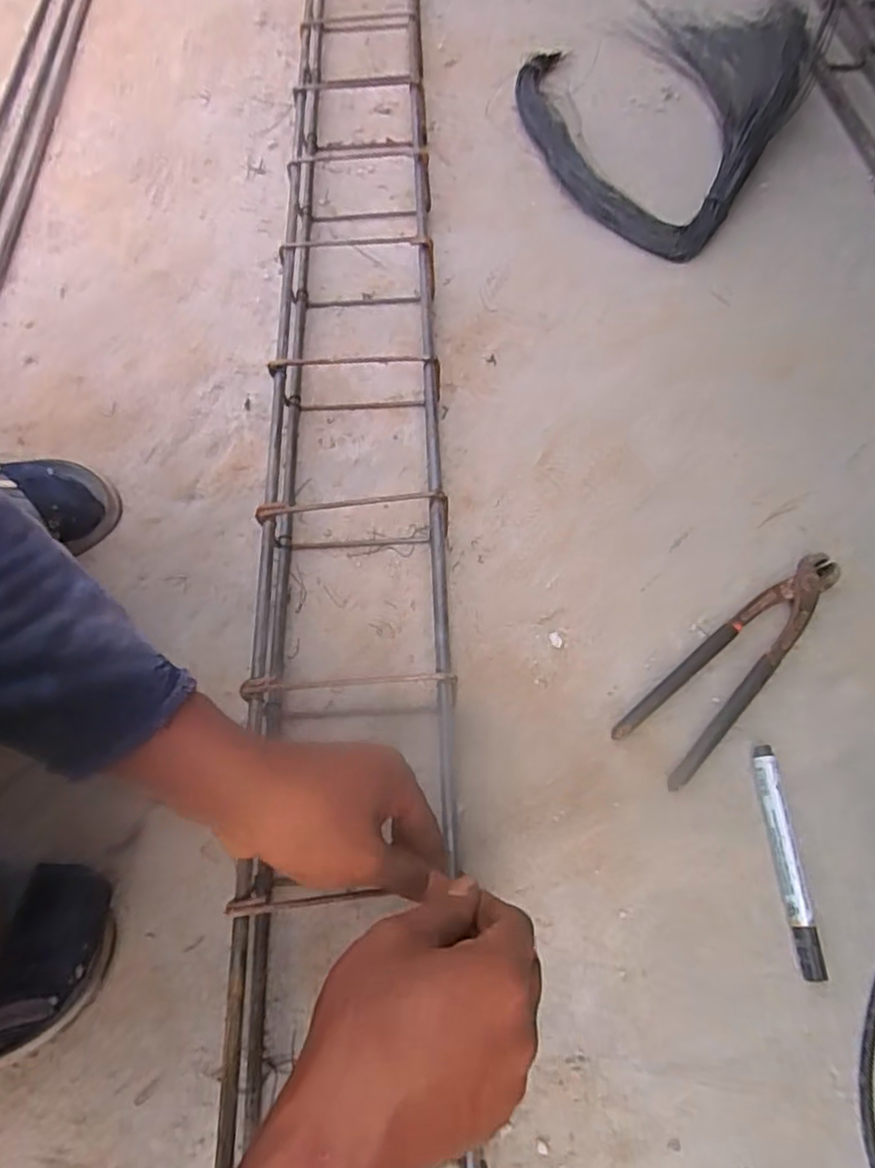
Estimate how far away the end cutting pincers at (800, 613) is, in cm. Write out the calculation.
Edges: (612, 737), (836, 562)
Real span across the view ≈ 21.5 cm
Span in the image = √((836 − 612)² + (737 − 562)²) = 284 px
Focal length ≈ 660 px
Depth = focal length × real span ÷ span in the image = 660 × 21.5 ÷ 284 = 50.0 cm
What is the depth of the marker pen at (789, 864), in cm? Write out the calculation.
Edges: (758, 746), (816, 983)
Real span across the view ≈ 16.4 cm
Span in the image = √((816 − 758)² + (983 − 746)²) = 244 px
Depth = focal length × real span ÷ span in the image = 660 × 16.4 ÷ 244 = 44.4 cm
